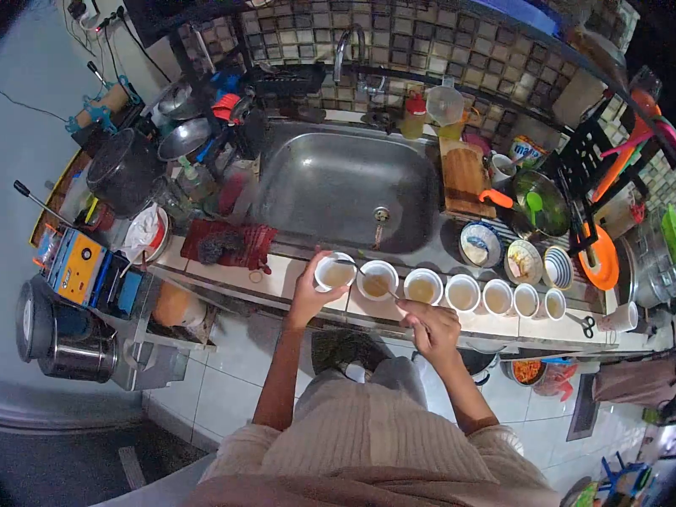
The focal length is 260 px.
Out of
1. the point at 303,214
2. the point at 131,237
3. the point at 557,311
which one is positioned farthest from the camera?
the point at 303,214

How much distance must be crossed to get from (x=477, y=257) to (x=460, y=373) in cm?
30.8

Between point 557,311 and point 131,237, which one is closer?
point 557,311

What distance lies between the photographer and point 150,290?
75.8cm

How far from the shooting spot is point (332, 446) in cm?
26.7

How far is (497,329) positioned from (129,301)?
1.141m

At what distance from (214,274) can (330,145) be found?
0.544m

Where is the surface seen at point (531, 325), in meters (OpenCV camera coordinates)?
(0.446, 0.160, 0.457)

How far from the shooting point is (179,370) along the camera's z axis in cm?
113.6

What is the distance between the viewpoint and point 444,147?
0.605 metres

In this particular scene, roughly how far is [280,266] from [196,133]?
0.445 m

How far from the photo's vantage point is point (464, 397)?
316 millimetres

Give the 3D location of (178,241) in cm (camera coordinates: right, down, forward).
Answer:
(-42.5, -3.5, 59.9)

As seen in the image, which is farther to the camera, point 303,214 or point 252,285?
point 303,214

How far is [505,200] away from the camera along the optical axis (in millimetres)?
426

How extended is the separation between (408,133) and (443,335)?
0.610 meters

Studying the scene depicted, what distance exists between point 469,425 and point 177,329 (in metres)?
1.359

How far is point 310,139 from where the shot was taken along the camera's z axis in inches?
30.86

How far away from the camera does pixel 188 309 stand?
1.126m

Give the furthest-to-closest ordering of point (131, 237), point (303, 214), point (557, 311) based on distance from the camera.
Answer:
point (303, 214), point (131, 237), point (557, 311)

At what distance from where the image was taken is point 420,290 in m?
0.479

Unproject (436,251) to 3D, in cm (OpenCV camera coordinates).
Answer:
(22.5, -0.6, 56.6)
